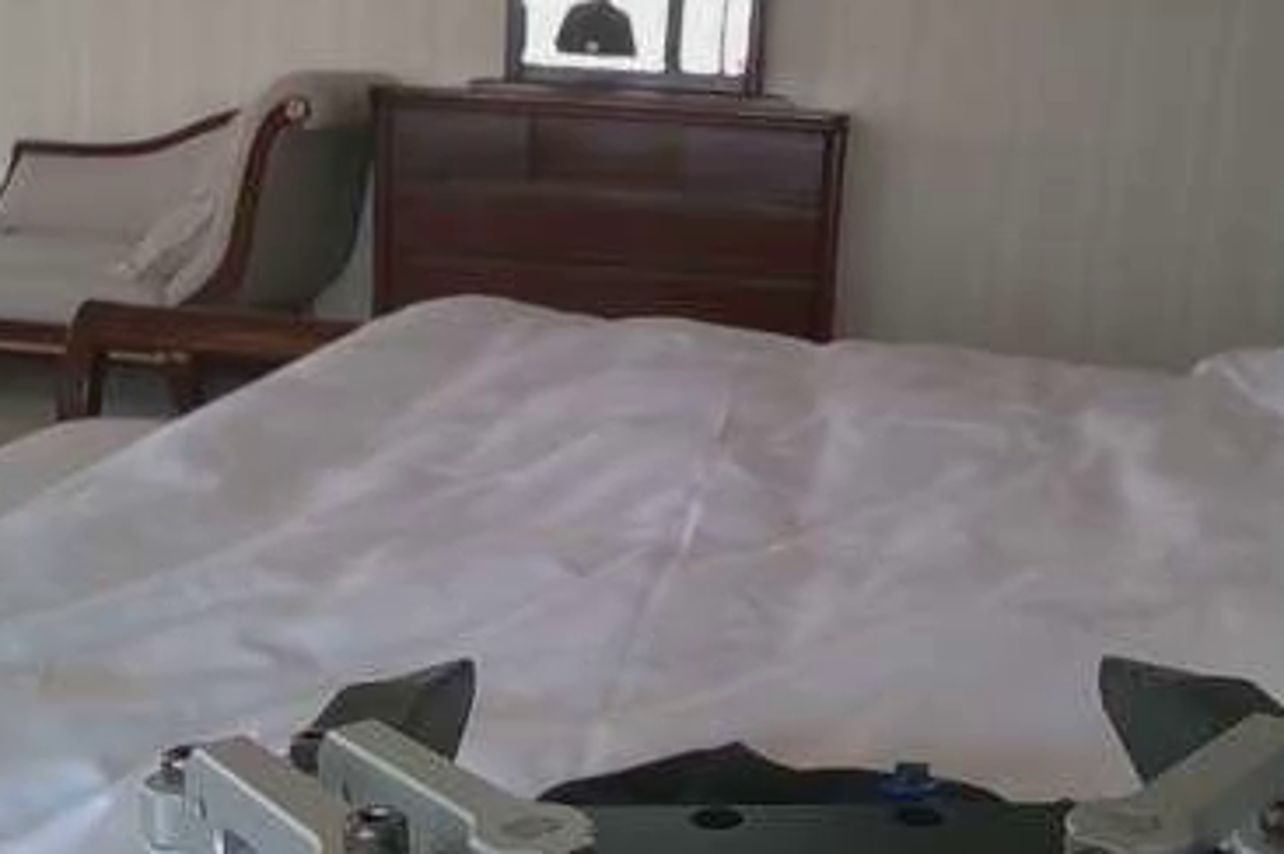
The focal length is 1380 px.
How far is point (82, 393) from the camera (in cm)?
194.3
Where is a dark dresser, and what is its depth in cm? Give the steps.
Pixel: (621, 204)
Endpoints: (380, 192), (837, 222)
Apparent size = sqrt((837 - 380)^2 + (222 - 192)^2) = 458 px
Actual size ≈ 112.4 cm
Depth = focal length * actual size / apparent size = 1380 * 112.4 / 458 = 338.7 cm
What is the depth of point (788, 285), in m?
3.35
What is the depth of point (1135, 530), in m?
1.12
